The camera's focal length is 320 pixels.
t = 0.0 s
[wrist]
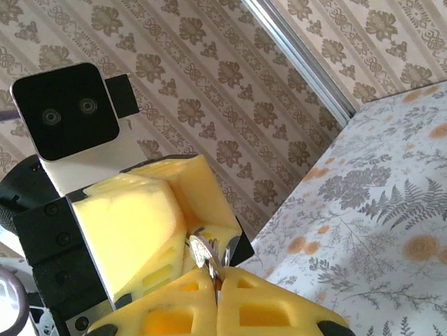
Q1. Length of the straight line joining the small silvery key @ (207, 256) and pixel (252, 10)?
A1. 84.6 centimeters

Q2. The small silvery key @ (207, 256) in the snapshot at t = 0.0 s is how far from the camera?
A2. 8.7 centimeters

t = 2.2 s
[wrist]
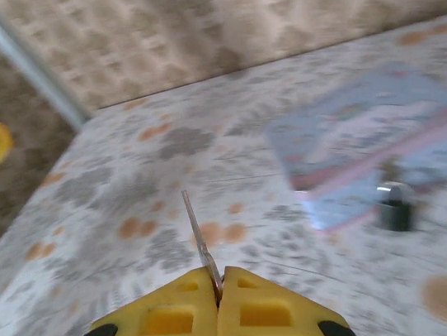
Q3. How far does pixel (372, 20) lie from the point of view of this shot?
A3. 55.1 centimeters

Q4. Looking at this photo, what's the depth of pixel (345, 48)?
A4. 56.9 centimeters

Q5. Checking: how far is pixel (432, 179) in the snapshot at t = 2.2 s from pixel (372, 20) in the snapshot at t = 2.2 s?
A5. 34.8 centimeters

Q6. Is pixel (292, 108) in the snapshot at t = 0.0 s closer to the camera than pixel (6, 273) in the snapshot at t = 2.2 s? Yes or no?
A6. No

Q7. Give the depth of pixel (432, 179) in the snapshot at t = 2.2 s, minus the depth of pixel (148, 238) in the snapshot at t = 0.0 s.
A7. 23.7 centimeters

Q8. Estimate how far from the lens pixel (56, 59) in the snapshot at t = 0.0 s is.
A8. 65.4 centimeters

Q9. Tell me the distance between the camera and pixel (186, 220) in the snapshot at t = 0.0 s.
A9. 9.1 centimeters

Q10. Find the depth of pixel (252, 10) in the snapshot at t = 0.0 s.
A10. 81.5 centimeters

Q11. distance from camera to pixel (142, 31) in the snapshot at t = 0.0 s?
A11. 72.0 centimeters

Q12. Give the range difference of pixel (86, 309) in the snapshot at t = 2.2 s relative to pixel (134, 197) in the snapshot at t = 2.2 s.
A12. -12.1 centimeters

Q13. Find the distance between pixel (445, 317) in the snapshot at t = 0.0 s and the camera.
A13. 31.9 centimeters

